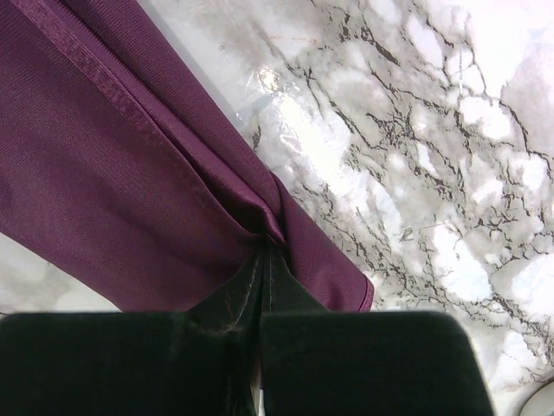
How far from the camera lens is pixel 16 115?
0.10 m

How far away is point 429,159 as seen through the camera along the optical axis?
0.15 meters

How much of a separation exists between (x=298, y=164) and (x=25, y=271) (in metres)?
0.12

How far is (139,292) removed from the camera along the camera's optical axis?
5.40 inches

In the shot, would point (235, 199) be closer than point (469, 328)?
Yes

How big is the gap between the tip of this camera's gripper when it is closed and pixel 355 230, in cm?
4.6

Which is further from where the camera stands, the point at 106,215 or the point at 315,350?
the point at 106,215

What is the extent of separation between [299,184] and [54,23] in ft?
0.32

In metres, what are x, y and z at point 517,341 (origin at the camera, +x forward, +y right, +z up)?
(0.238, 0.169, -0.094)

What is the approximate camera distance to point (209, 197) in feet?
0.41

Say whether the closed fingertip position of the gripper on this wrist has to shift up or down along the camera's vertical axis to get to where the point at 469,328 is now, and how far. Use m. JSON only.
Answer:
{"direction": "down", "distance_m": 0.058}

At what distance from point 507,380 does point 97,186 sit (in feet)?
1.02

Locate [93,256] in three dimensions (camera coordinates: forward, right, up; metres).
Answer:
(0.126, -0.069, -0.017)

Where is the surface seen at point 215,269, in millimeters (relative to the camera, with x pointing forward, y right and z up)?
(143, -27, -25)

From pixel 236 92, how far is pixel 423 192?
0.10 metres

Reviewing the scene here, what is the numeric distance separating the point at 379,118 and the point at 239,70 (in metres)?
0.06

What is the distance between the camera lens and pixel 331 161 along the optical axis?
0.14 m

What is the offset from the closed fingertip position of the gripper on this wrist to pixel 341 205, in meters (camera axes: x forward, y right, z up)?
(0.006, 0.034, 0.021)

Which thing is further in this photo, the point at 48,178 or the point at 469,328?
the point at 469,328

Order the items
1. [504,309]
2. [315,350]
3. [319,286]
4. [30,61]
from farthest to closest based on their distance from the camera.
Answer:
[504,309]
[319,286]
[30,61]
[315,350]

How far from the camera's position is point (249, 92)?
4.91 inches

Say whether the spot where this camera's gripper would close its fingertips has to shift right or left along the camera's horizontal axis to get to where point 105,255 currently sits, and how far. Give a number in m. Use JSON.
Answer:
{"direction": "left", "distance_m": 0.060}

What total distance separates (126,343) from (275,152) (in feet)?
0.37

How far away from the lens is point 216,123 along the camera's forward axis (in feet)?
0.39

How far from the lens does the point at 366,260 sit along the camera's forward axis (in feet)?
0.57

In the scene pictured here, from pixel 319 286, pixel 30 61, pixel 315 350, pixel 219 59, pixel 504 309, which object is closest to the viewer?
pixel 315 350

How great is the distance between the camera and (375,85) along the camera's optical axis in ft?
0.44
